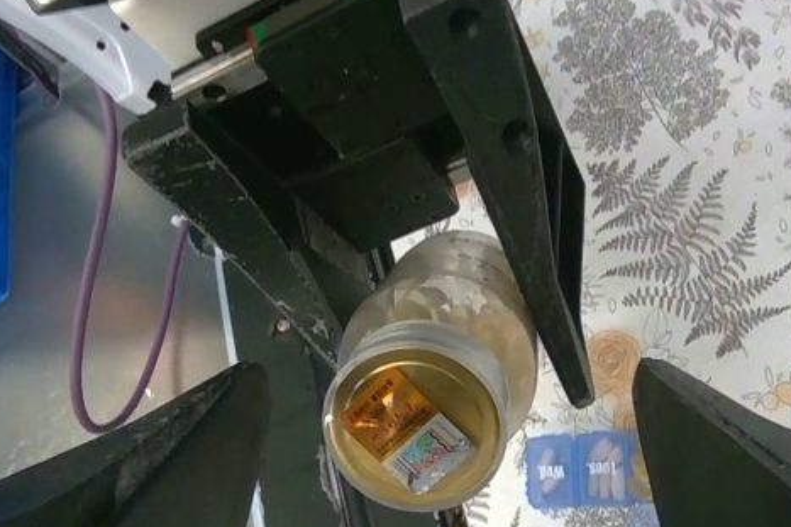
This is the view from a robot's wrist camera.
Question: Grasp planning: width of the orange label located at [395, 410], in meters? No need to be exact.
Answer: 0.02

